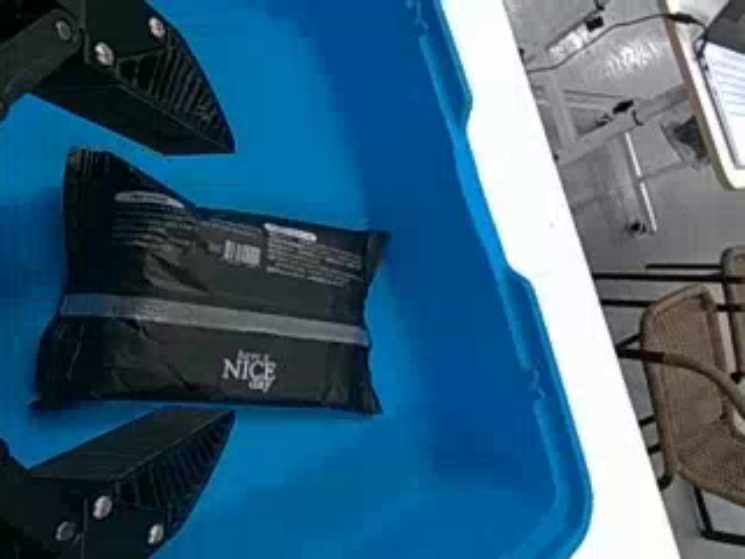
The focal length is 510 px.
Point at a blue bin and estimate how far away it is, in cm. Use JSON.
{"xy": [448, 478], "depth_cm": 26.1}
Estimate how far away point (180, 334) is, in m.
0.174
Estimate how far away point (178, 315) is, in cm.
17.3
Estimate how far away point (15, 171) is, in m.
0.179
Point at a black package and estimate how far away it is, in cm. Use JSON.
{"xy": [210, 315], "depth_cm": 18.1}
